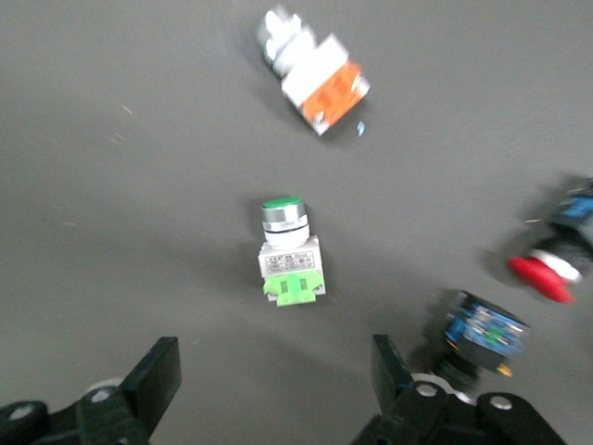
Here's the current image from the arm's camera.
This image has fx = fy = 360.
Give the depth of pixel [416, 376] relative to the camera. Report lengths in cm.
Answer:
I'd estimate 12.2 centimetres.
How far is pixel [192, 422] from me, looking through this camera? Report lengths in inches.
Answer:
Somewhere near 10.8 inches.
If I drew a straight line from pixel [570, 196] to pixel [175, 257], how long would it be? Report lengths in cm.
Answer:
Looks like 26.3 centimetres.
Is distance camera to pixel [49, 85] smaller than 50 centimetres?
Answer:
yes
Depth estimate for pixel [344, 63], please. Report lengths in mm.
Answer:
I'd say 189 millimetres.
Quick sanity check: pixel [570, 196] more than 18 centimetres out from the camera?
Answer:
yes
